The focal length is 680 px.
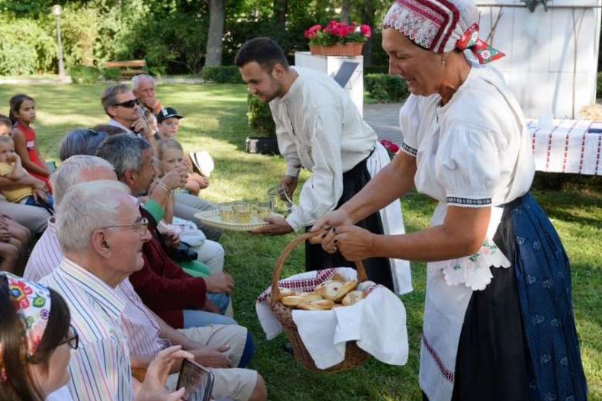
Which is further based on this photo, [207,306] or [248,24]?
[248,24]

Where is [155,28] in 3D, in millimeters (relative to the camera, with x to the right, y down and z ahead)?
(-6533, -7710, 30637)

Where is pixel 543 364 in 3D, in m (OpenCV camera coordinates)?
(0.89, 0.60, 2.49)

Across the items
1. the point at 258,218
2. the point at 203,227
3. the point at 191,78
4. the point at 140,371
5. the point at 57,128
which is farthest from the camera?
the point at 191,78

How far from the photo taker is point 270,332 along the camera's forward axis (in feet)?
10.7

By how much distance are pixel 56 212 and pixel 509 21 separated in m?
8.93

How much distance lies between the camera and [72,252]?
243cm

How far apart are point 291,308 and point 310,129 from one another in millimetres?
1327

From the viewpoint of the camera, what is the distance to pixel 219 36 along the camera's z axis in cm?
3016

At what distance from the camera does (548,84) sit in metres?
10.2

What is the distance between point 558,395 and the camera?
8.23ft

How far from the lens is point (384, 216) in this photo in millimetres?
4388

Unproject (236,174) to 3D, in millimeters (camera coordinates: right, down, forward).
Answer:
(-911, -358, 9575)

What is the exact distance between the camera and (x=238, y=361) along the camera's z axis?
3.54 m

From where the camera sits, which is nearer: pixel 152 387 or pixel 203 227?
pixel 152 387

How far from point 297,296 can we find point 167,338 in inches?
25.2

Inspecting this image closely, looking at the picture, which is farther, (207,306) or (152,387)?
(207,306)

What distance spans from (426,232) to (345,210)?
669 mm

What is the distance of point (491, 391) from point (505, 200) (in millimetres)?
702

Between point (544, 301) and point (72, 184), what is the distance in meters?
2.10

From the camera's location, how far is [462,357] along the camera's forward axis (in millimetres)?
2533

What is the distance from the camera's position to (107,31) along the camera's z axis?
99.6 feet

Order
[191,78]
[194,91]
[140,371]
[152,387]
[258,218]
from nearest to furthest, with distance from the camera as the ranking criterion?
[152,387]
[140,371]
[258,218]
[194,91]
[191,78]
